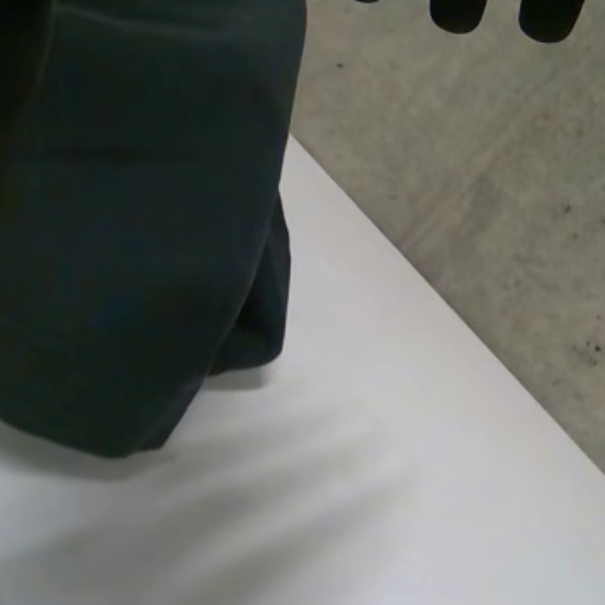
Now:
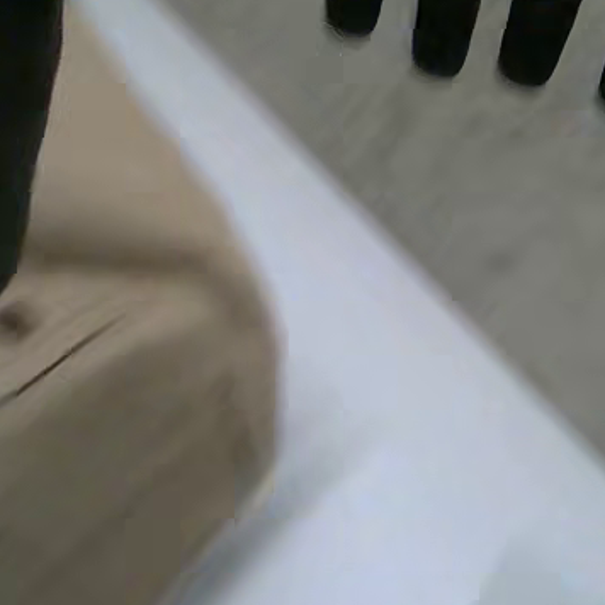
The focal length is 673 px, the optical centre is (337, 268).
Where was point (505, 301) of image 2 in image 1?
[595, 396]
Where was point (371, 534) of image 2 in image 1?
out of view
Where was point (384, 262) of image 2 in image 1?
[466, 347]
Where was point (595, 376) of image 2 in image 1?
out of view
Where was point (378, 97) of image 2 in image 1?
[462, 183]
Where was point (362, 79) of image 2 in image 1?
[447, 164]
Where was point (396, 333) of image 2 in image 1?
[482, 416]
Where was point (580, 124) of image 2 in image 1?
out of view
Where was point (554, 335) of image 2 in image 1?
out of view
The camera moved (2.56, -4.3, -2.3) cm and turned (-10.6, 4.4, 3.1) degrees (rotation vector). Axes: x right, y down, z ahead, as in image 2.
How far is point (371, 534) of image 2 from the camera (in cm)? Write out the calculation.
In image 1: out of view, so can't triangulate
Estimated depth ≈ 37.1 cm
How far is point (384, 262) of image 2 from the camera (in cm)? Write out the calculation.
In image 1: (466, 347)
Lens distortion: small
Corrected for the turn = (466, 347) rotated by (10.6, -4.4, -3.1) degrees = (413, 216)
Parallax in y = 216 − 262 = -46 px
Pixels from centre = 216 − 268 = -52 px
Depth = (focal length × move down − pixels from centre × move ahead) ÷ parallax = (673 × (-4.3) − (-52) × (-2.3)) ÷ (-46) = (-2893.9 − 119.6) ÷ (-46) = -3013.5 ÷ (-46) = 65.5 cm
